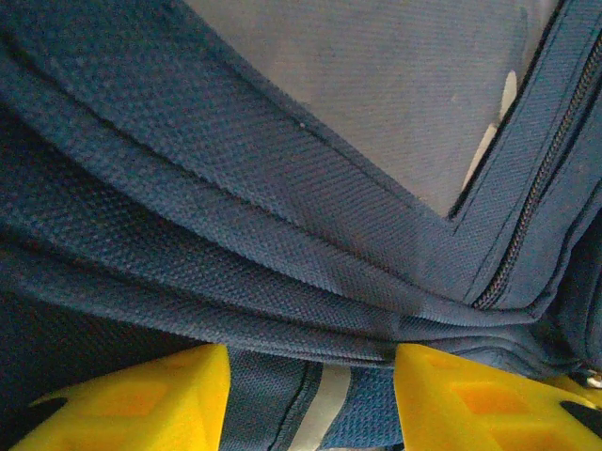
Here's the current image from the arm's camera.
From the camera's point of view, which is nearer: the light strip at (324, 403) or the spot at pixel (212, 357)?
the spot at pixel (212, 357)
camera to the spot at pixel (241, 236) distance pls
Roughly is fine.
3 inches
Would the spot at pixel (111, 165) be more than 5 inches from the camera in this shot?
no
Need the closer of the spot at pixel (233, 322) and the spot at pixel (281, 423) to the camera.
the spot at pixel (233, 322)
